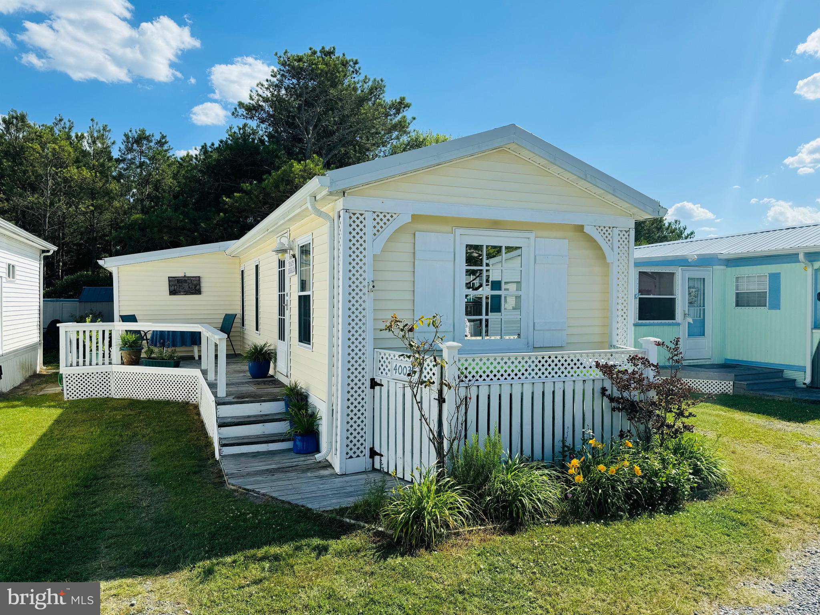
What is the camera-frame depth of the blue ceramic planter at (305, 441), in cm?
599.2
